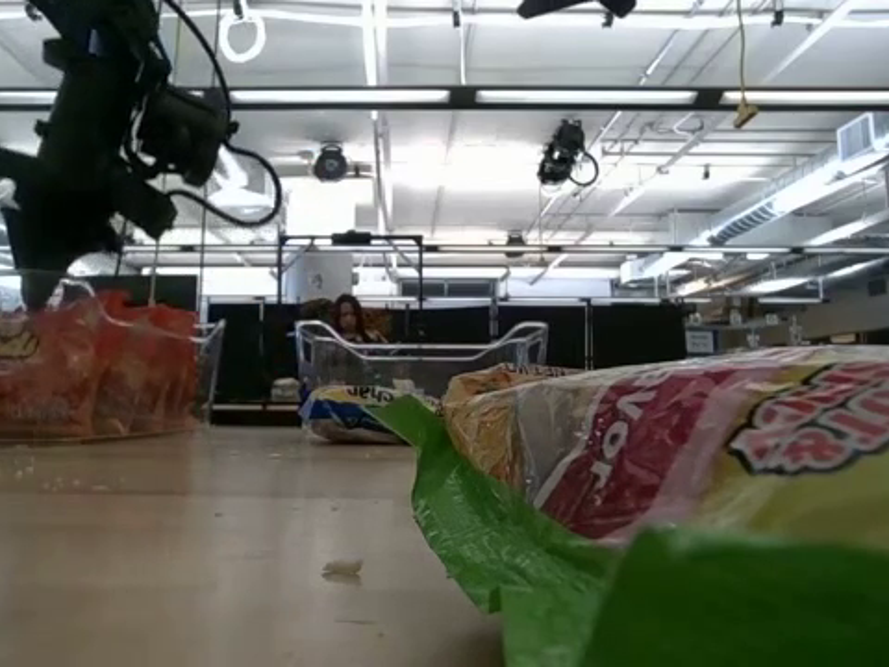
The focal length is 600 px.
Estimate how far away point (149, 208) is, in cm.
48.5
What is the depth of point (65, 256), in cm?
49.8
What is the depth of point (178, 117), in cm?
51.7
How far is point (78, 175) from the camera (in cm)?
47.6
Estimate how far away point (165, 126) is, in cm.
51.2
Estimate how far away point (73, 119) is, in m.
0.477
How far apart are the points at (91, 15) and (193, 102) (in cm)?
9.8
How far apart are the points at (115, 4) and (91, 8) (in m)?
0.019
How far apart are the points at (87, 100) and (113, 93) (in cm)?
2.2
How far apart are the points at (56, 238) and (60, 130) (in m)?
0.086
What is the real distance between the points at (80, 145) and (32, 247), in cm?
8.9
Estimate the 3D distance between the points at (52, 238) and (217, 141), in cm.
15.8
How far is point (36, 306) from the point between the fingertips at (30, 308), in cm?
0.7
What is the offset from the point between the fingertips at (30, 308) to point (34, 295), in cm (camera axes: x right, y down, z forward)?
0.7, -1.0, -0.7
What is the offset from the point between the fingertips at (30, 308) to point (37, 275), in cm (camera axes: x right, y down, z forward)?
1.1, -2.6, -0.9
